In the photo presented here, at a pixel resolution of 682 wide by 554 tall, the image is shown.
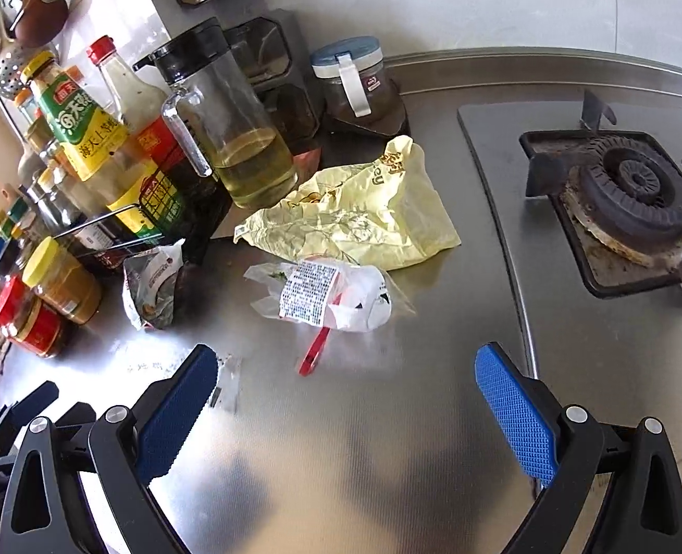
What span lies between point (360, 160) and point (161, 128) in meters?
0.21

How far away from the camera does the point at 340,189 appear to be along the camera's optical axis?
0.731 ft

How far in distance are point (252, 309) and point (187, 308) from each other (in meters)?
0.08

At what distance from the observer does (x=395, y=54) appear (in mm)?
359

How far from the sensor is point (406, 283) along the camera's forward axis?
0.741 feet

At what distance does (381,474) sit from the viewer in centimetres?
15.8

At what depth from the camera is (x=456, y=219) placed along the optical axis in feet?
0.80

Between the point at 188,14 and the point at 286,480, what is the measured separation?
0.47 m

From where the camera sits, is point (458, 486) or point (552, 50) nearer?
point (458, 486)

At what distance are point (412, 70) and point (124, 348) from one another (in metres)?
0.49

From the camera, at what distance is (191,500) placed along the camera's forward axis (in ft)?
0.56

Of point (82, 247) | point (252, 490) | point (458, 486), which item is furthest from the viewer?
point (82, 247)

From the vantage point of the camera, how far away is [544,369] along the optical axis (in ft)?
0.50

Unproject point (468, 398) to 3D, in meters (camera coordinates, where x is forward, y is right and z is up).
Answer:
(0.169, 0.075, -0.073)

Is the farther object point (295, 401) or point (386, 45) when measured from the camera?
point (386, 45)

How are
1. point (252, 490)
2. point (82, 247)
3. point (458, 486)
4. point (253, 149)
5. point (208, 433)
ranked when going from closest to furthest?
point (458, 486), point (252, 490), point (208, 433), point (253, 149), point (82, 247)

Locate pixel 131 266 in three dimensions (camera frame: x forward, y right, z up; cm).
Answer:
(22.8, -17.6, 0.7)

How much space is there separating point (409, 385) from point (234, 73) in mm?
272

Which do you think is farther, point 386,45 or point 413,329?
point 386,45

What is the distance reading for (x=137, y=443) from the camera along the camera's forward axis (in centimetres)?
6.2

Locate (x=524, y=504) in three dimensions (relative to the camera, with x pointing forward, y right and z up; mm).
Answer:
(121, 100, -128)

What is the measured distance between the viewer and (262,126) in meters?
0.27

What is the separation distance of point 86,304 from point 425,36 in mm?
566
